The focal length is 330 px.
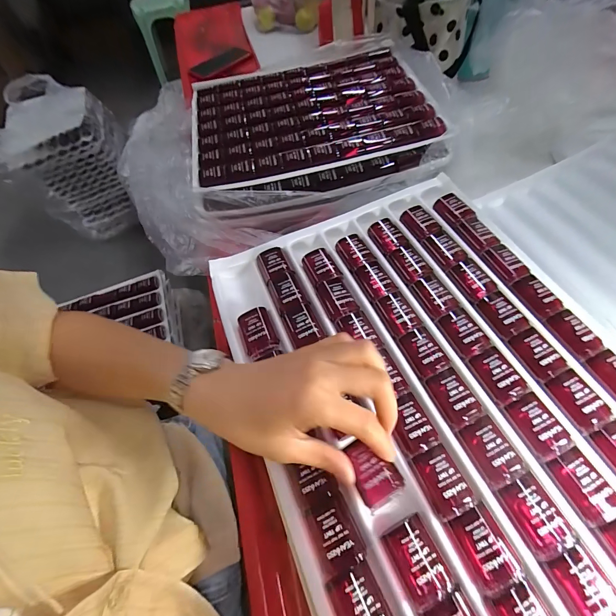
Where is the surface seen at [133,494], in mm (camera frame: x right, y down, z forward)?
(-134, 144, 272)

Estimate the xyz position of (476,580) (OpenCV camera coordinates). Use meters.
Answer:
(0.107, 0.171, 0.211)

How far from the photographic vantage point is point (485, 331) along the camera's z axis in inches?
11.32

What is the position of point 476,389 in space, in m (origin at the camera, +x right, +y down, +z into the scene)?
(0.138, 0.066, 0.266)

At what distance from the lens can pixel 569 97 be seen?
475 mm

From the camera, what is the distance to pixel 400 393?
26.8 centimetres

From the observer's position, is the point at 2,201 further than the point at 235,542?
Yes

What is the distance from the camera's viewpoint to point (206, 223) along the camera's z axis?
18.35 inches

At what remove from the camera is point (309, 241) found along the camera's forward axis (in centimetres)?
37.6

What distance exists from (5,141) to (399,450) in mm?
1676

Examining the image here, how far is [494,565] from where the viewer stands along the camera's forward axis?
0.21 m

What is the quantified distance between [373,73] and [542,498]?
2.106ft

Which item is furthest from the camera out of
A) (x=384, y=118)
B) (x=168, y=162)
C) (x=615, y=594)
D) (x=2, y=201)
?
(x=2, y=201)

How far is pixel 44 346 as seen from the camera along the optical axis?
28.2 cm

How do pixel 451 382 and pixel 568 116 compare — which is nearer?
pixel 451 382

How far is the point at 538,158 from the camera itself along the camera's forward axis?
561 mm

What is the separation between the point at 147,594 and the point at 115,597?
0.03 meters

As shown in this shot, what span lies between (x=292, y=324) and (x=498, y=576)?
0.741 ft

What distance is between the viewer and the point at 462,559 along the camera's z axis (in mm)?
217

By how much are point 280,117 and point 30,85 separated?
5.417 ft

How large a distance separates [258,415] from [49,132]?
165.1cm

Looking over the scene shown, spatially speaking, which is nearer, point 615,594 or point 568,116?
point 615,594

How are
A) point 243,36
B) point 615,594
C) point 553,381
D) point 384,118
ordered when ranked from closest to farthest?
point 615,594 < point 553,381 < point 384,118 < point 243,36
